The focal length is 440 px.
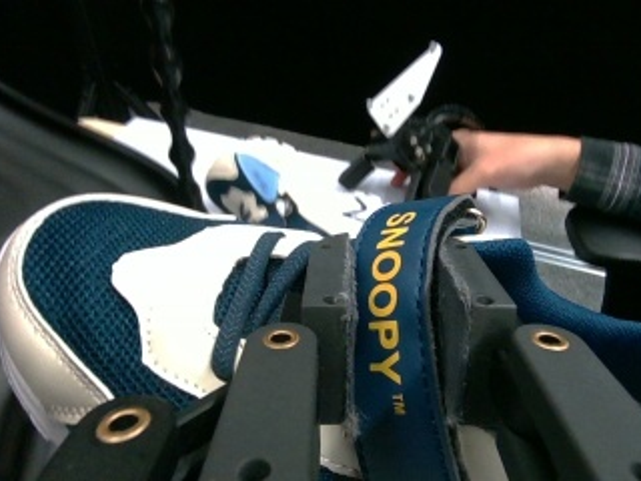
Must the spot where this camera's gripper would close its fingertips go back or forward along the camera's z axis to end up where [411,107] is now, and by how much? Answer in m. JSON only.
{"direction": "forward", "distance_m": 0.275}

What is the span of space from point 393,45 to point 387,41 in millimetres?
22

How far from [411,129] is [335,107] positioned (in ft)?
3.840

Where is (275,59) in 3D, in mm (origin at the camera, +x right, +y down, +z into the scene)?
(-147, -599, 1447)

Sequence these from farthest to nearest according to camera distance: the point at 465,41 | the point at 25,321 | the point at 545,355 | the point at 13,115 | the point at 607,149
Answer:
the point at 465,41 > the point at 607,149 > the point at 13,115 > the point at 25,321 > the point at 545,355

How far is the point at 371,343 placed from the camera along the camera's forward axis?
9.2 cm

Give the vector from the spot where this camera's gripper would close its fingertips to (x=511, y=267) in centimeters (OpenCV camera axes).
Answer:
(4.8, 0.2, 3.2)

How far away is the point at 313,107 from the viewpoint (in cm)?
153.9

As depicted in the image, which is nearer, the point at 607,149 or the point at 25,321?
the point at 25,321

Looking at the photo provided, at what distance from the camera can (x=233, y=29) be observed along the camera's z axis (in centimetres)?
141.2

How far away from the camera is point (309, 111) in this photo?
155.2 centimetres

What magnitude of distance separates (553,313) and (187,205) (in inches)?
9.15

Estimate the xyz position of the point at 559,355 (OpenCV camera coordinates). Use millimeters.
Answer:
(38, 18, 66)

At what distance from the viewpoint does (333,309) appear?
8.1cm

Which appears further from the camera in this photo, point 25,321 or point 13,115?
point 13,115

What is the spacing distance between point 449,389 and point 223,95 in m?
1.652

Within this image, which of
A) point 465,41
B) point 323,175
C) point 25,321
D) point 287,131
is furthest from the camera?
point 287,131

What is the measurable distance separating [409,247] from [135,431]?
67 mm

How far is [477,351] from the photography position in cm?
7.9

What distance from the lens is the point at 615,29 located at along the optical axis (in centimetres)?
111.6

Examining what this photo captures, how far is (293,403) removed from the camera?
0.061 m

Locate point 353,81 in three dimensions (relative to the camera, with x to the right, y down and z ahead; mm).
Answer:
(111, -527, 1433)

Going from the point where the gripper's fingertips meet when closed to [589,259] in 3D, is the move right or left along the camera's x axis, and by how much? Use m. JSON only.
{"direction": "right", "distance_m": 0.227}

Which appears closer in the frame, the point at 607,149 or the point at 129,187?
the point at 129,187

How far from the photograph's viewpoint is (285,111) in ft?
5.171

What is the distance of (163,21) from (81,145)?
0.106 m

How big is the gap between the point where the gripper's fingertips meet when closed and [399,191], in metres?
0.370
